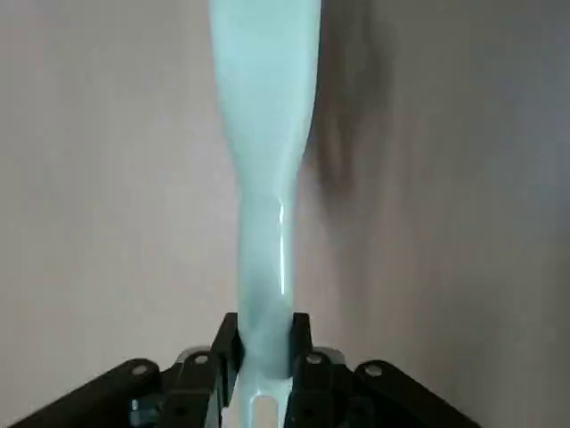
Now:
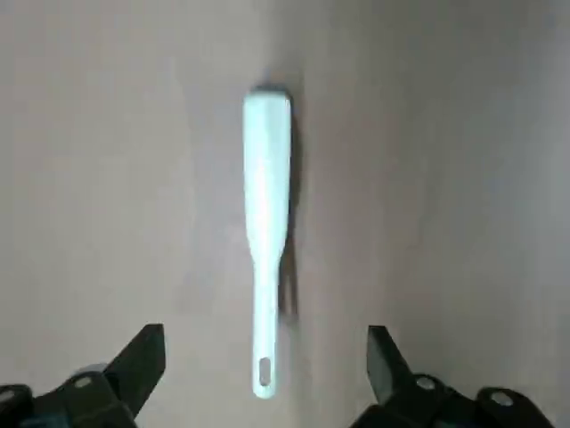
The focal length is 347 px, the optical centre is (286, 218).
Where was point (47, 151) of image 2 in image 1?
out of view
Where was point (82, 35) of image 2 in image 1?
out of view
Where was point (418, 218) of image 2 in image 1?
[313, 106]
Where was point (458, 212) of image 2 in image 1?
[369, 89]
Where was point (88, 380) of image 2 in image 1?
on the gripper
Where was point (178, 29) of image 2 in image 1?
out of view
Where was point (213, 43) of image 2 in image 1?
out of view
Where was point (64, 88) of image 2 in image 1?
out of view
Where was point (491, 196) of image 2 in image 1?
[414, 57]
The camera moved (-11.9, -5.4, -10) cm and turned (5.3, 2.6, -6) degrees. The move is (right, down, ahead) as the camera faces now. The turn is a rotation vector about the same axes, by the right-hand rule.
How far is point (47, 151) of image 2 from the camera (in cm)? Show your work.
Same point in image 1: out of view, so can't triangulate
Estimated depth: about 35.8 cm
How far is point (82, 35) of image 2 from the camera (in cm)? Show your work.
Same point in image 1: out of view, so can't triangulate
Estimated depth: about 32.0 cm
